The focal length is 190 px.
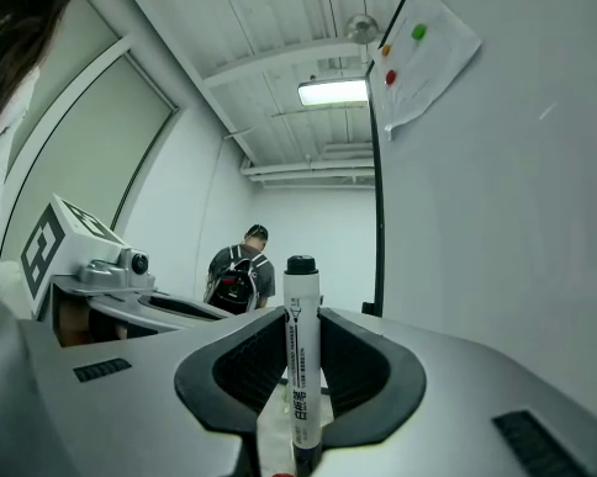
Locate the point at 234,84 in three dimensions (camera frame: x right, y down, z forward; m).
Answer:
(-0.627, -1.454, 1.377)

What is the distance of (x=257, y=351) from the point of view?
7.8 cm

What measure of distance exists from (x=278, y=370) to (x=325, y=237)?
6.983ft

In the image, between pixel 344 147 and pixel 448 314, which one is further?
pixel 344 147

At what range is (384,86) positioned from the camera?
0.29 meters

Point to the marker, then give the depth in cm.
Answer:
(301, 281), 10.0 cm

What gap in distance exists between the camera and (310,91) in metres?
1.16

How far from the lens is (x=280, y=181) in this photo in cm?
239.8

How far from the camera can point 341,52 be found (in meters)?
0.90

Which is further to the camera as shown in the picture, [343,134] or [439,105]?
[343,134]

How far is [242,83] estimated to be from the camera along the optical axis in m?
1.36

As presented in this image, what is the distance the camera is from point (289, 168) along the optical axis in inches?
78.51

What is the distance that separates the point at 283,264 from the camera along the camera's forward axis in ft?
7.42

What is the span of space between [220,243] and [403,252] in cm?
210.6

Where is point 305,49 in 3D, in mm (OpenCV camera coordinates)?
(40, -1326, 927)

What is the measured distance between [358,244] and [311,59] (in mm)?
1856

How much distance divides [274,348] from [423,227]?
194 mm

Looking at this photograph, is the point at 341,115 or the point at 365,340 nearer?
the point at 365,340
